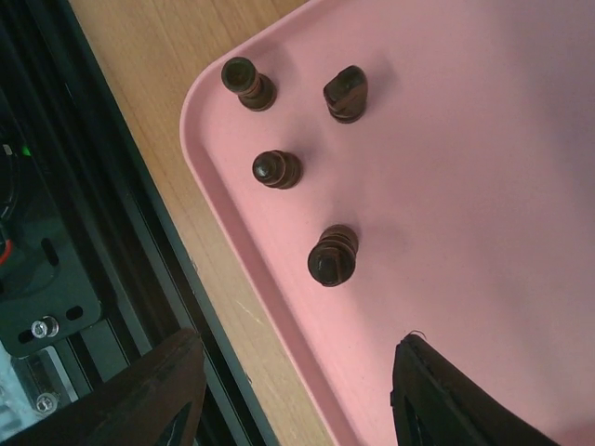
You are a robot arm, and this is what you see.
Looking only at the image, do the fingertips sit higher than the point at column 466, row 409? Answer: yes
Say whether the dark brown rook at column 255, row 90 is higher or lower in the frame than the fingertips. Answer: higher
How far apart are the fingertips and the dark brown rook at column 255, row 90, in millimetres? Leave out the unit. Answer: 104
